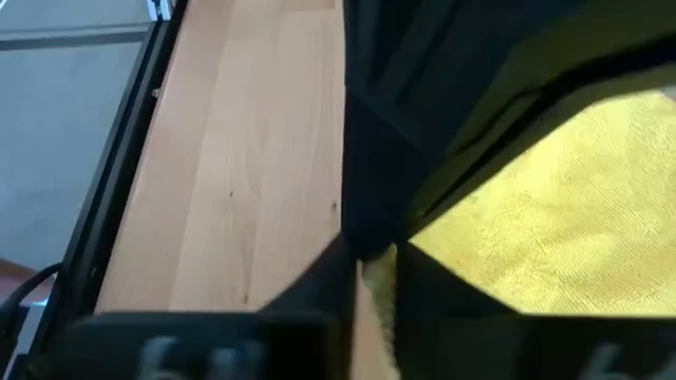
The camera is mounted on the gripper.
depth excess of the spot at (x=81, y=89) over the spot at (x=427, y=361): 1.151 metres
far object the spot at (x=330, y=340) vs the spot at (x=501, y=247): The spot at (x=501, y=247)
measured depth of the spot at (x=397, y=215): 0.072 metres
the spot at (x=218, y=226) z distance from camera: 0.223 metres
